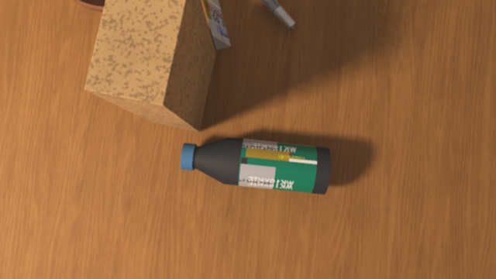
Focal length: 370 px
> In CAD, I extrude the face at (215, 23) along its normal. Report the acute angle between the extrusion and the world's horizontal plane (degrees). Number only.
20
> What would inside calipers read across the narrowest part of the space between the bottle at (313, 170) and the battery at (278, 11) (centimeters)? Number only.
13.8
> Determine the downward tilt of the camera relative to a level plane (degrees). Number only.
86
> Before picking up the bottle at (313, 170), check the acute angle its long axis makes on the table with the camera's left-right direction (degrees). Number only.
6
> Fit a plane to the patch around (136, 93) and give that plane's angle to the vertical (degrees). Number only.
90
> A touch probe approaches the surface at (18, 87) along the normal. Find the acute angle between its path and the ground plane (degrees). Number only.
90
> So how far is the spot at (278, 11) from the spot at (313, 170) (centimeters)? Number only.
19.6
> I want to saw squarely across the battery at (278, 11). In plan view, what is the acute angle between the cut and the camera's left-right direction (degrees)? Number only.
39
